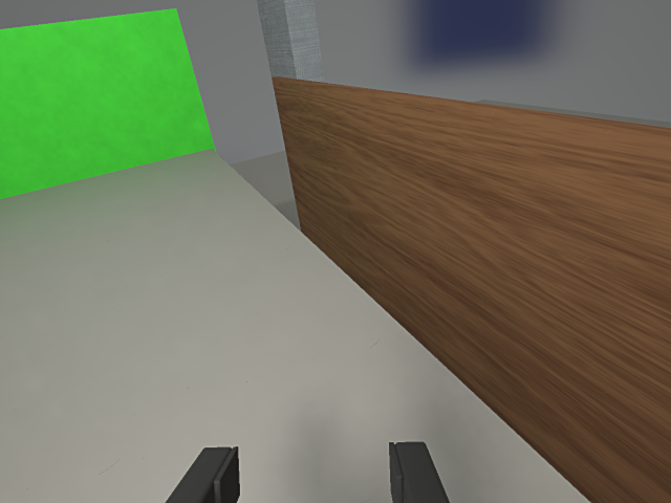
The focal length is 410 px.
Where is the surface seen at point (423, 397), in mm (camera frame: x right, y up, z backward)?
(88, -147, -408)

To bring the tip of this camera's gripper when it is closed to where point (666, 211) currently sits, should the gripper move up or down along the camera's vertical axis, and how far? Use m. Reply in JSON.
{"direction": "up", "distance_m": 0.127}

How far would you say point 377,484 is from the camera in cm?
33.9

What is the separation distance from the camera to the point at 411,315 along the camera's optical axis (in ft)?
3.59

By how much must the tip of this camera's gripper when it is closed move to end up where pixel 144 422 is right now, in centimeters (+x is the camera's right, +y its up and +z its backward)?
(-19.3, -9.8, -27.3)

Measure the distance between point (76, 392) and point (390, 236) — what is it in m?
0.76

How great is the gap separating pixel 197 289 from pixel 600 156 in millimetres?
588

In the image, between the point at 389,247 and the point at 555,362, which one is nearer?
the point at 555,362

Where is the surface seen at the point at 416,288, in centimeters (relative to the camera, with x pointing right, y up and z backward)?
(20.4, -9.3, -101.9)

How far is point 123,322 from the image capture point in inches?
23.25

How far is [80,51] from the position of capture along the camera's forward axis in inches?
46.91

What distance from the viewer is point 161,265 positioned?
2.388 ft

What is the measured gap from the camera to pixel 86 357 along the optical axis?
531 mm

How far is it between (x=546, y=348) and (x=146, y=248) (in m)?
0.76

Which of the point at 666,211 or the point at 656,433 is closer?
the point at 666,211

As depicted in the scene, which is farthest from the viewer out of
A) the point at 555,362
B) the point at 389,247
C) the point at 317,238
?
the point at 317,238

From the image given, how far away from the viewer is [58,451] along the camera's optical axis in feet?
1.34

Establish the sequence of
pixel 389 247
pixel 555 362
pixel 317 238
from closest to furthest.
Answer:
1. pixel 555 362
2. pixel 389 247
3. pixel 317 238

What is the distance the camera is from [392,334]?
19.44 inches

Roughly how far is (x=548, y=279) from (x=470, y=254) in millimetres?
173

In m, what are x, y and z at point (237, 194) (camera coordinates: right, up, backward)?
(-0.242, 0.141, -1.003)

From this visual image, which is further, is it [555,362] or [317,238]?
[317,238]

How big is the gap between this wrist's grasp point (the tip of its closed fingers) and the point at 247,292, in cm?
47.9

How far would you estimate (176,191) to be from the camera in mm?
1087

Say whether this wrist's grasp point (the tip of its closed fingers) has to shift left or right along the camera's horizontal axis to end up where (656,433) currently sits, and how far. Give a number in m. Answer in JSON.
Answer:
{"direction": "right", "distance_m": 0.444}

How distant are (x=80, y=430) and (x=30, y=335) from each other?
0.808 ft

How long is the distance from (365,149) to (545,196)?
0.52 meters
